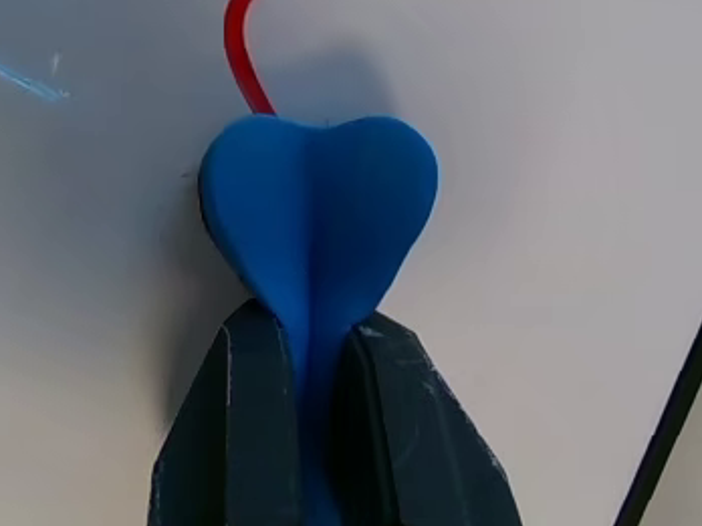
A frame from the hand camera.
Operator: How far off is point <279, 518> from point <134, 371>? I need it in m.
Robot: 0.057
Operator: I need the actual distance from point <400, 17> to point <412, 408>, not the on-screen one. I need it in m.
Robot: 0.060
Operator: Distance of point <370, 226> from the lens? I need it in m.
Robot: 0.115
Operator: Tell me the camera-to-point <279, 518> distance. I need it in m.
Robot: 0.079
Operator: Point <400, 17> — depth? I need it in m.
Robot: 0.122
